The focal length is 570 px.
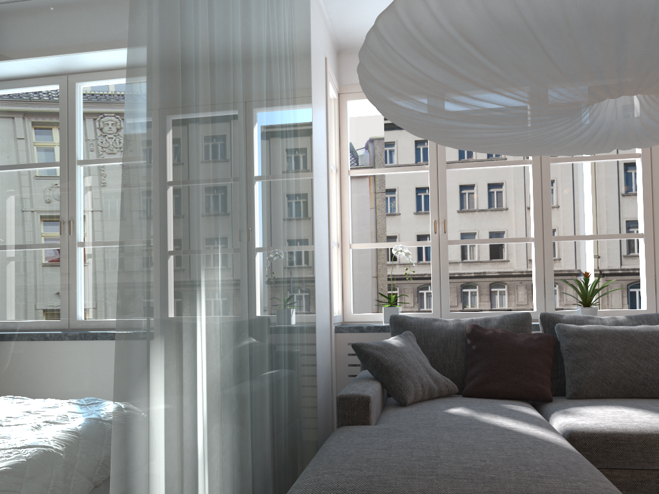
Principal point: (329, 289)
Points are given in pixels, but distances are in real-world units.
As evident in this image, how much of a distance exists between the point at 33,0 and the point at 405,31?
77 centimetres

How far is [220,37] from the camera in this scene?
5.78 feet

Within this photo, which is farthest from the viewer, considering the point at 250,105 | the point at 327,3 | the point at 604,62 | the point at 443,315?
the point at 443,315

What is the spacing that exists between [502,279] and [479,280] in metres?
2.35

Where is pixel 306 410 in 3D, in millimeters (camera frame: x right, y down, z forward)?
(-117, 599, 2831)

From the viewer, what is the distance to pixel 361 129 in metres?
61.4

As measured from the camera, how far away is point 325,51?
3.66m

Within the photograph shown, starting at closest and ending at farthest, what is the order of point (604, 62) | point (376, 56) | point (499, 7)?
point (499, 7), point (604, 62), point (376, 56)

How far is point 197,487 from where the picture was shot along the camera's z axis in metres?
1.51

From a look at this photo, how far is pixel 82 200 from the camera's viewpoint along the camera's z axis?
1038 millimetres

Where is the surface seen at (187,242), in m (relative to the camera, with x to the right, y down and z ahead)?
(-0.37, -0.12, 1.49)

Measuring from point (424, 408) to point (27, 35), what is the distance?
7.46 ft

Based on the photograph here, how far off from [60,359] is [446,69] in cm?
106

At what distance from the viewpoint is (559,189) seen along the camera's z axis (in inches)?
2117

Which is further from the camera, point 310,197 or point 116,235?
point 310,197

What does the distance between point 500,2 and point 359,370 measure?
9.22 ft

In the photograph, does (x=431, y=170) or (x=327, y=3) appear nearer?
(x=327, y=3)

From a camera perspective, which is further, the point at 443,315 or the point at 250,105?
the point at 443,315

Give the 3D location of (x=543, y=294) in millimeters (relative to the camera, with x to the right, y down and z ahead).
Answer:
(1439, 30, 3828)

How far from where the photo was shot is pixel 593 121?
170 cm

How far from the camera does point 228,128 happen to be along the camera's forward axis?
1.82m

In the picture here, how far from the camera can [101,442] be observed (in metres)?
1.08

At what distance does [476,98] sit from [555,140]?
48 centimetres
